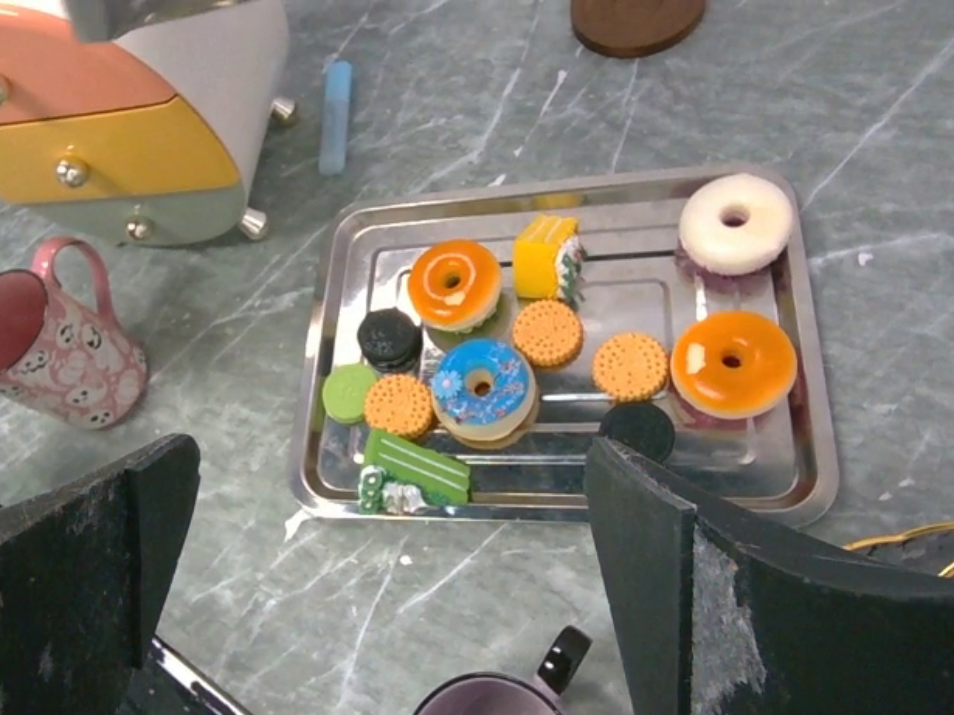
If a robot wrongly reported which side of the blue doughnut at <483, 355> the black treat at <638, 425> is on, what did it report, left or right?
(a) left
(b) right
a
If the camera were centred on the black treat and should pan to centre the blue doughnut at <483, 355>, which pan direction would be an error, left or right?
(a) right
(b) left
a
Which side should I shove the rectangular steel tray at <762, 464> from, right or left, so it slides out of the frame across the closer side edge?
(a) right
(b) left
b
